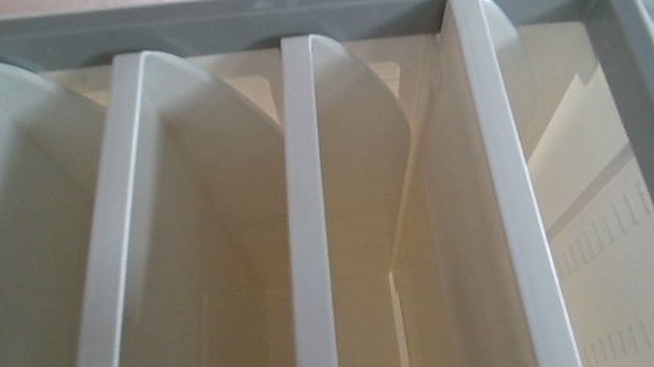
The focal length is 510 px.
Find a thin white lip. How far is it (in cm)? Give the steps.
Pixel: (313, 298)
Opposite edges: (291, 286), (330, 283)
Span in the image = √((330 - 291)² + (286 - 283)²) = 39 px
Real span ≈ 1.2 cm
Depth = focal length · real span / span in the image = 510 · 1.2 / 39 = 15.7 cm
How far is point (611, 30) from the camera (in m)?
0.199
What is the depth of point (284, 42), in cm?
20.1
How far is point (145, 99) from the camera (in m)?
0.197
